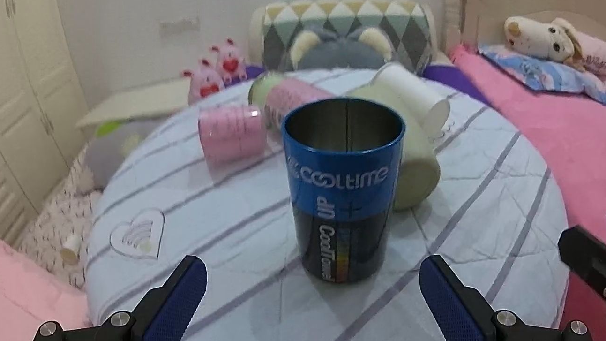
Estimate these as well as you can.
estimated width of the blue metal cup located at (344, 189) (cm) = 6
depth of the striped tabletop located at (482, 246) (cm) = 20
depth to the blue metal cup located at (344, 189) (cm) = 14
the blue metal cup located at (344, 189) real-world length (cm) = 12
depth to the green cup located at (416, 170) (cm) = 21
